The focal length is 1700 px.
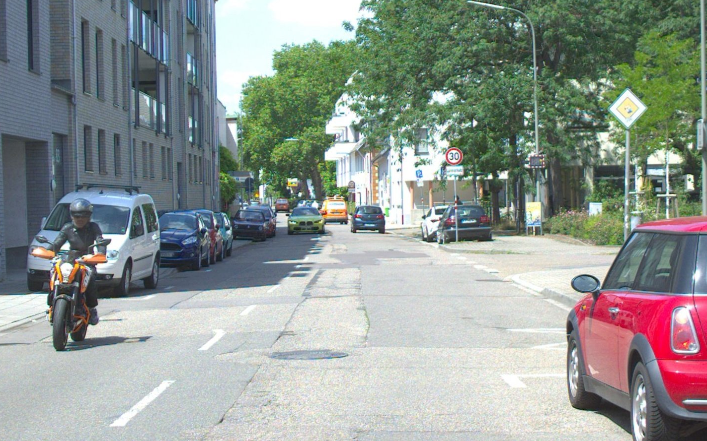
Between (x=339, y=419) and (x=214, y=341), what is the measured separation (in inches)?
286

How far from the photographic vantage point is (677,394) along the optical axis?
948 centimetres

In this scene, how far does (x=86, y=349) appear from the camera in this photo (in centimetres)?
1895

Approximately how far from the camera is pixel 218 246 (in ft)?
141

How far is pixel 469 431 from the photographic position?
11.3 m

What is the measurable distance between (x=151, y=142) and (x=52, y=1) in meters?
17.7

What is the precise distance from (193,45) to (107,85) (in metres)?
25.9

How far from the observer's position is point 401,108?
6956 cm

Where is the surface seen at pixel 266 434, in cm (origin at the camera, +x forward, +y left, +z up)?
(1121, 58, -140)

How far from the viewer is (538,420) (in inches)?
470

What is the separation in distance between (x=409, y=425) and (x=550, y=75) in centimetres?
5796

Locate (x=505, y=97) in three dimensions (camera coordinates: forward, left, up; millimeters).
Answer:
(64710, -5741, 4632)

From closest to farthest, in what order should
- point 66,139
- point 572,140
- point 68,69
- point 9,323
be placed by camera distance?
point 9,323, point 66,139, point 68,69, point 572,140

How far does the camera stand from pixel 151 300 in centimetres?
2869

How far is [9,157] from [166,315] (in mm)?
10116

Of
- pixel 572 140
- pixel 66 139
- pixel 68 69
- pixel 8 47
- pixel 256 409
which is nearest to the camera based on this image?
pixel 256 409

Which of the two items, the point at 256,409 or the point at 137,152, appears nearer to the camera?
the point at 256,409

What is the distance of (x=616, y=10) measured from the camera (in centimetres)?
6548

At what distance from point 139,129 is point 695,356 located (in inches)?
1786

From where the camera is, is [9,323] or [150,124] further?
[150,124]

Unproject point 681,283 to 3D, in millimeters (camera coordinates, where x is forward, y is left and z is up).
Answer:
(9870, -1891, -363)

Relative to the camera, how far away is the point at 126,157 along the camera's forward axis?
50864 mm
